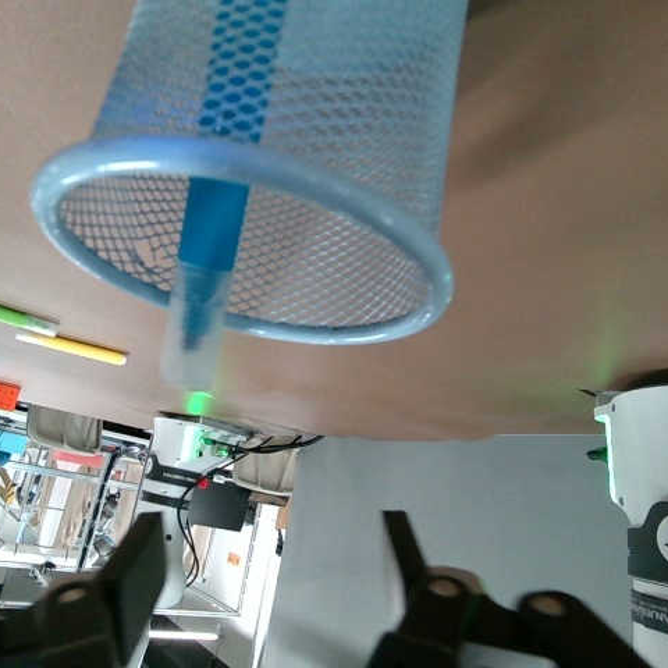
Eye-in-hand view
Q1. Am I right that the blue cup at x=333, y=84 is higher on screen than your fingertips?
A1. Yes.

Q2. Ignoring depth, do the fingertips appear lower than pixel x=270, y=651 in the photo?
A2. No.

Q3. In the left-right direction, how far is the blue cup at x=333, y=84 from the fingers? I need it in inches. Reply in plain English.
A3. 0.6 inches right, roughly.

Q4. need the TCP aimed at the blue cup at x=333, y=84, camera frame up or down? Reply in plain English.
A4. Nudge it up.

